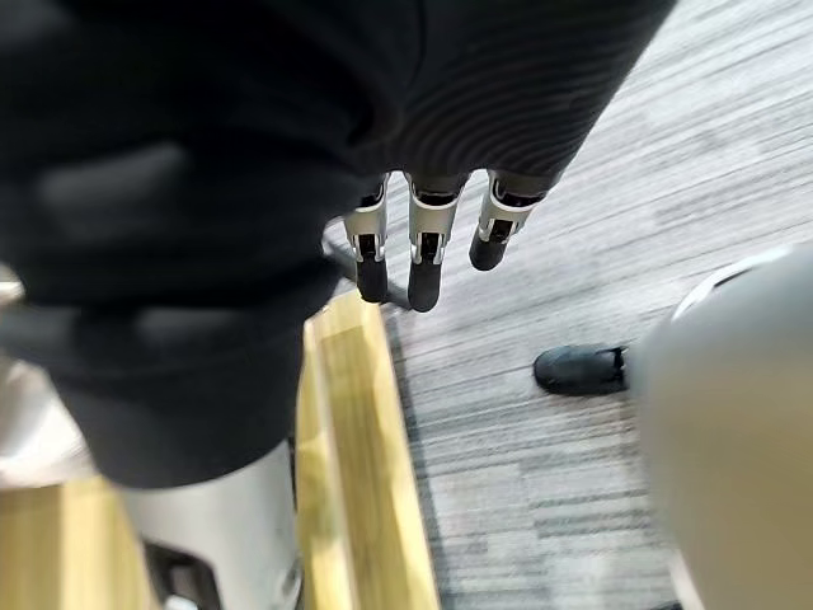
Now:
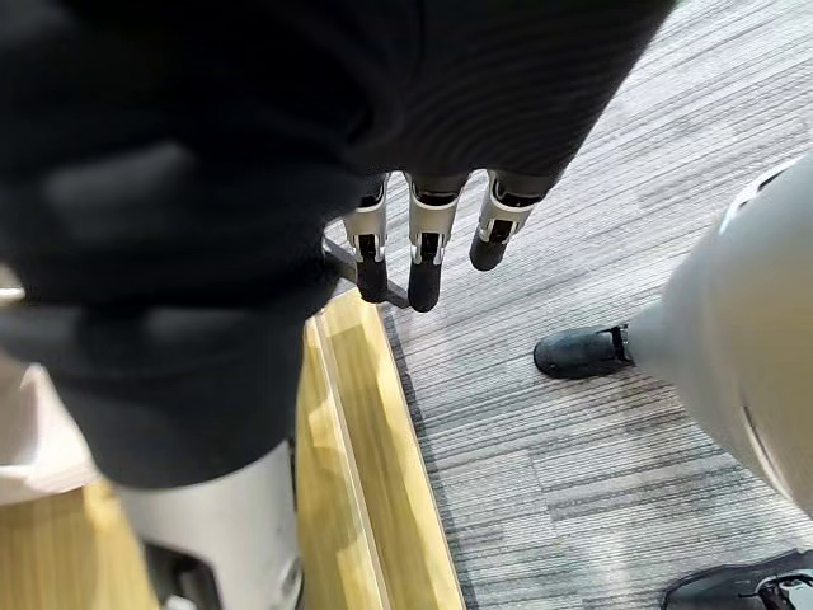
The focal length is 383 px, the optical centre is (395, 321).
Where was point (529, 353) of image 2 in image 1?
[529, 366]
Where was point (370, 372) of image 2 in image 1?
[367, 375]
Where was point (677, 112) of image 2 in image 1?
[703, 126]
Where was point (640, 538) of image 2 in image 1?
[624, 563]
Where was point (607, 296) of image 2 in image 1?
[613, 314]
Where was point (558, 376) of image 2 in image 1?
[556, 391]
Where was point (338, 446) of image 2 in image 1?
[323, 450]
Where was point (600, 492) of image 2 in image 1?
[588, 513]
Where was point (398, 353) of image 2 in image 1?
[397, 356]
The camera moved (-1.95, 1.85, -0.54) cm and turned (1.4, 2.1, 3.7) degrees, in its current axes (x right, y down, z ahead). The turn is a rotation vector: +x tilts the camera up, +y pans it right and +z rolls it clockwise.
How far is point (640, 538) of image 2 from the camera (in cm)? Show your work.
Match in image 1: (624, 563)
Lens distortion: small
Corrected for the turn = (624, 563) rotated by (-1.4, -2.1, -3.7) degrees = (624, 556)
Disparity in y = 556 - 538 = 18 px
Pixels from centre = 556 - 321 = 235 px
Depth = (focal length * move down - pixels from centre * move ahead) / disparity = (383 * 1.85 - 235 * (-0.54)) / 18 = (708.55 - (-126.9)) / 18 = 835.45 / 18 = 46.4 cm
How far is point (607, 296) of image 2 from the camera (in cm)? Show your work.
Match in image 1: (613, 314)
Lens distortion: small
Corrected for the turn = (613, 314) rotated by (-1.4, -2.1, -3.7) degrees = (594, 310)
Disparity in y = 310 - 296 = 14 px
Pixels from centre = 310 - 321 = -11 px
Depth = (focal length * move down - pixels from centre * move ahead) / disparity = (383 * 1.85 - (-11) * (-0.54)) / 14 = (708.55 - 5.94) / 14 = 702.61 / 14 = 50.2 cm
